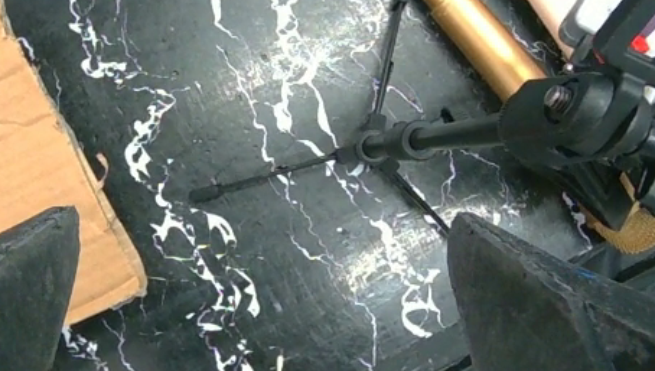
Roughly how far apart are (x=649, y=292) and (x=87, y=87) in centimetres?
43.0

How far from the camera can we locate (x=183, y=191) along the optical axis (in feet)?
1.420

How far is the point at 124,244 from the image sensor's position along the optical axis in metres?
0.291

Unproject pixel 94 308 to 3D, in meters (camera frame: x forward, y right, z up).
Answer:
(0.292, -0.111, -0.058)

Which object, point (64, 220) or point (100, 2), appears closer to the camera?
point (64, 220)

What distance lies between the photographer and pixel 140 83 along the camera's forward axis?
427mm

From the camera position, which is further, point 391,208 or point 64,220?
point 391,208

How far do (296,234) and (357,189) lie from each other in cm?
5.3

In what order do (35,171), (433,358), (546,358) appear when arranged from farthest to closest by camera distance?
1. (433,358)
2. (35,171)
3. (546,358)

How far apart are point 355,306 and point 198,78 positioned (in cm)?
19.5

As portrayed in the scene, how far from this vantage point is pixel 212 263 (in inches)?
17.18

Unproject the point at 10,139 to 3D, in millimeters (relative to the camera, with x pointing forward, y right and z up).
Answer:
(282, -150, 22)

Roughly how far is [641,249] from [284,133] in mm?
249

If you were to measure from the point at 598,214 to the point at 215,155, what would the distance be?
25.0cm

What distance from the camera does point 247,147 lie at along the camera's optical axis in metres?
0.437

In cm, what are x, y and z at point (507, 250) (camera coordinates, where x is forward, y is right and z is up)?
(11.8, 3.2, -1.2)

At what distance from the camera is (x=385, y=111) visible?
44.9cm

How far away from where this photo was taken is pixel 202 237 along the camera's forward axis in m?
0.435

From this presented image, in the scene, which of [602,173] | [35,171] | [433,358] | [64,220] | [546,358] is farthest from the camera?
[433,358]

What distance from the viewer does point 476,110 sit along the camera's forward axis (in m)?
0.455

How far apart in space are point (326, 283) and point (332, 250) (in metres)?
0.024

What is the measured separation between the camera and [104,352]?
1.407ft

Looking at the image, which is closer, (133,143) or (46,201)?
(46,201)
